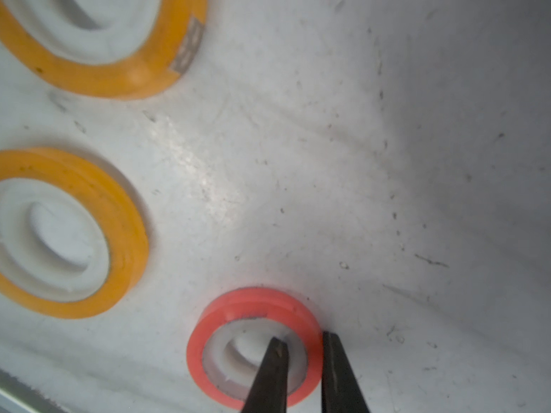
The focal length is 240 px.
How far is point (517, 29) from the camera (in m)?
0.063
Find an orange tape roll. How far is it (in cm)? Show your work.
Position in the image: (251, 315)
Endpoints: (186, 351), (322, 345)
Size in the image = √((322 - 186)² + (351 - 345)²) = 136 px
True size ≈ 5.1 cm
Distance = focal length × true size / size in the image = 240 × 5.1 / 136 = 9.0 cm
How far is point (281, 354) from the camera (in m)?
0.082
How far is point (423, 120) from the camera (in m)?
0.070
